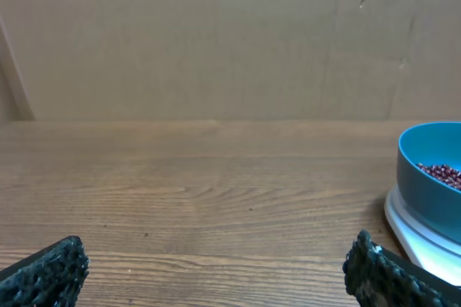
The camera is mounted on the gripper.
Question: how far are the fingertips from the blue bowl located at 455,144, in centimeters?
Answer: 37.2 cm

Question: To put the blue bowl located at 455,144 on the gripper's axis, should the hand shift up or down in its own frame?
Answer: down

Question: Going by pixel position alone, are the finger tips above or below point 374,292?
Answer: above

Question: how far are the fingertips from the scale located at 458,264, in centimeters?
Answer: 27.5 cm

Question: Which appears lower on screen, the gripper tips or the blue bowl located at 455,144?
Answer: the gripper tips

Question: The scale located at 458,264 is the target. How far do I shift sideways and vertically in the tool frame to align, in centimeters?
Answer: right 21.7 cm; down 12.9 cm

